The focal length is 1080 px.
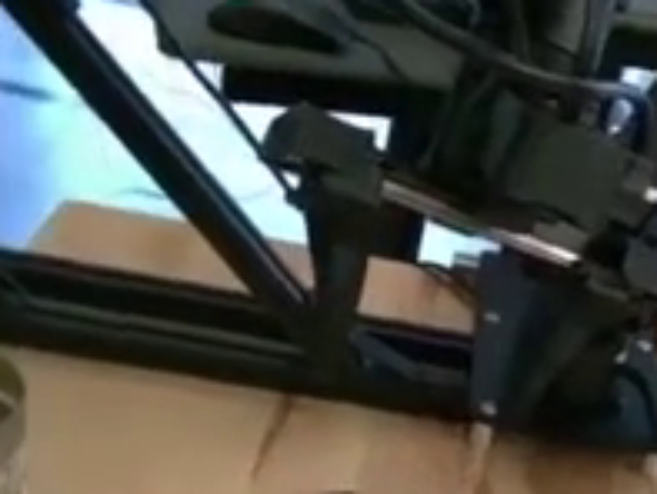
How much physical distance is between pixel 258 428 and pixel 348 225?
0.22 m

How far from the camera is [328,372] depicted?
0.64 m

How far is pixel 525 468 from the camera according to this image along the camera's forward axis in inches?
23.94

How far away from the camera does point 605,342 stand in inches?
24.38

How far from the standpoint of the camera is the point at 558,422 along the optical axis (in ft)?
2.08

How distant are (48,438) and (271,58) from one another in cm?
47.1

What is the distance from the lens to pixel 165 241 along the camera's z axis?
0.77 m

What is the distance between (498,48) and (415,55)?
596 mm

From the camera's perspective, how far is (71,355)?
661mm

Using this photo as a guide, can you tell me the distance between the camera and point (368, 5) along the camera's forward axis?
107.6cm

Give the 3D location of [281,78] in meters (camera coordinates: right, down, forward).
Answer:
(-0.034, -0.143, 0.980)

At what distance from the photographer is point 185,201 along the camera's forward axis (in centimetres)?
60.3

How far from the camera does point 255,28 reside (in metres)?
0.99

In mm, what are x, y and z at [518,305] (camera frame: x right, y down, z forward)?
(127, 38, 712)

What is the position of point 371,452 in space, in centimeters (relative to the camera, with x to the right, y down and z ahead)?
(2.6, 11.5, 61.1)
